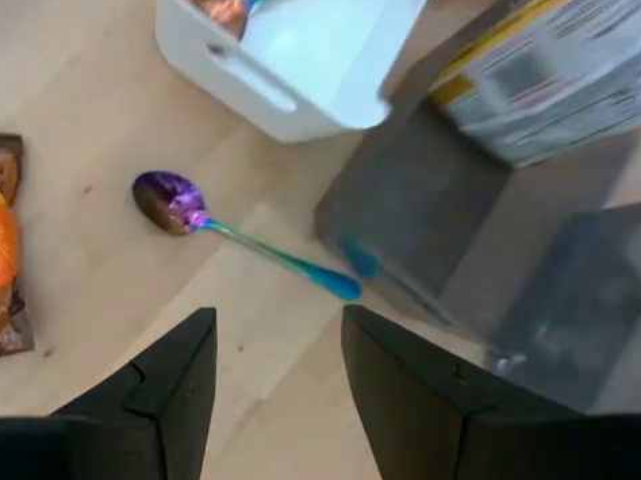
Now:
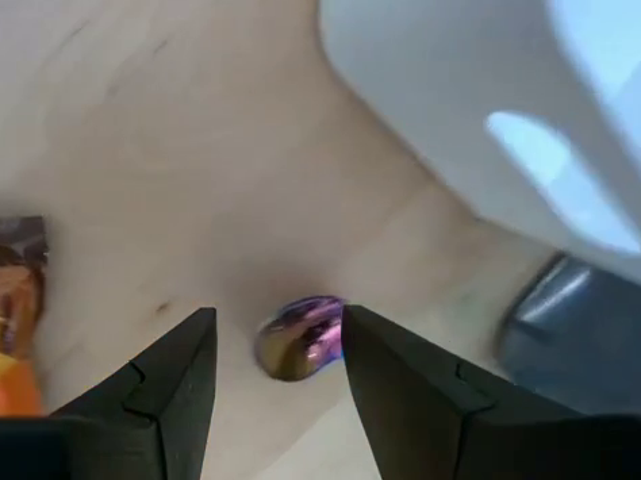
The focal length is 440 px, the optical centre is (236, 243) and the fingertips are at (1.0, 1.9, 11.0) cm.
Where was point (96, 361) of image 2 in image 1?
[51, 222]
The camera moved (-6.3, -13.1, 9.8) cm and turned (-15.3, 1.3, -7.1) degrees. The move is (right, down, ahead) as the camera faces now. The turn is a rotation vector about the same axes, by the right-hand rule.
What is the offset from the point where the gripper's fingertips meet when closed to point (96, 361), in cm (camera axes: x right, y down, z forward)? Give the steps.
In image 1: (51, 222)
Lens distortion: small
Corrected for the turn = (51, 222) rotated by (15.3, -1.3, 7.1) degrees = (40, 74)
Parallax in y = 74 - 361 = -287 px
Pixels from centre = 74 - 243 = -169 px
Depth = (focal length · move down - pixels from centre · move ahead) / parallax = (440 · (-13.1) - (-169) · 9.8) / (-287) = (-5764 - (-1656.2)) / (-287) = -4107.8 / (-287) = 14.3 cm
Right of the camera = (x - centre x) · depth / focal length = (96 - 236) · 14.3 / 440 = -4.5 cm
Down from the camera = (y - centre y) · depth / focal length = (361 - 243) · 14.3 / 440 = 3.8 cm
From the fingertips = (right, down, depth) - fingertips = (-4.5, 3.8, 14.3) - (1.0, 1.9, 11.0) = (-5.5, 1.9, 3.3) cm
Is that point where the fingertips would close? no
